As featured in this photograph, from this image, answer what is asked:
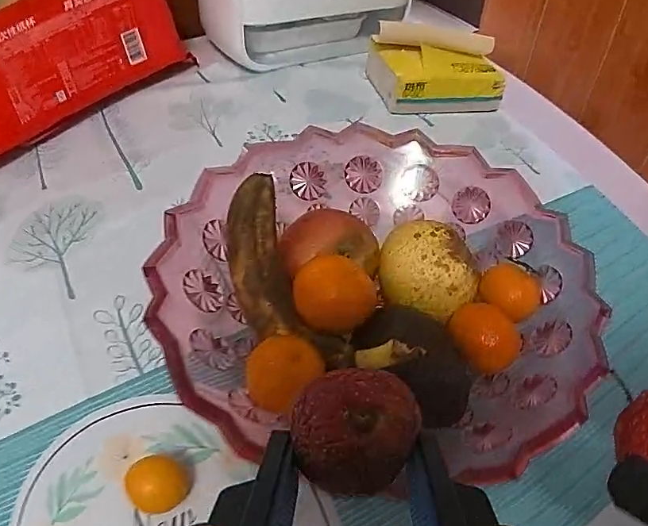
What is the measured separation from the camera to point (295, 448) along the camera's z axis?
0.106 m

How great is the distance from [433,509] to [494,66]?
1.864 feet

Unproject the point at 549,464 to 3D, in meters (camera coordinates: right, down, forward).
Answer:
(0.143, 0.124, 0.266)

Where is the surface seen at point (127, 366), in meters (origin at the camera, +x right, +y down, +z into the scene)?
(-0.131, 0.066, 0.301)

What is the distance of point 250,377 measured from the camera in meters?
0.234

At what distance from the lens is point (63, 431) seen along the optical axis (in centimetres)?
26.7

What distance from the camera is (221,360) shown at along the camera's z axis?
25.8cm

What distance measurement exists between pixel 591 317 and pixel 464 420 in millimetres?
101

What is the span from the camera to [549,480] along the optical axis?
259 mm

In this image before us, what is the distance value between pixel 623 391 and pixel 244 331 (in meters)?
0.274

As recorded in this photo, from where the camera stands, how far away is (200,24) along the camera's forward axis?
63.5cm

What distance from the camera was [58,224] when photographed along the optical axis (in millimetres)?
388

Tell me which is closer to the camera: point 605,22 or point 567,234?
point 567,234

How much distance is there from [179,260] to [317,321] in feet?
0.309

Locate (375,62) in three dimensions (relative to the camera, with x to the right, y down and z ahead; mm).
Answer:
(57, -235, 534)

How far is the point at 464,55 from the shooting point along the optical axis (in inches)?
20.19

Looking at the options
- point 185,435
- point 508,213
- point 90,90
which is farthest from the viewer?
point 90,90

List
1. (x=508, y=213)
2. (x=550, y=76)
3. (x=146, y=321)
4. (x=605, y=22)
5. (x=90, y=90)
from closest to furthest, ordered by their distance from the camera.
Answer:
(x=146, y=321)
(x=508, y=213)
(x=90, y=90)
(x=605, y=22)
(x=550, y=76)

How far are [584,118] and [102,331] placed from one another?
206.6 centimetres

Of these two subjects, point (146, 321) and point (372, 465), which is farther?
point (146, 321)

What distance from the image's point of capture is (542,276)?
0.308 m

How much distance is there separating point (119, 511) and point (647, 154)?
6.600ft

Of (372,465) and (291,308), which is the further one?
(291,308)
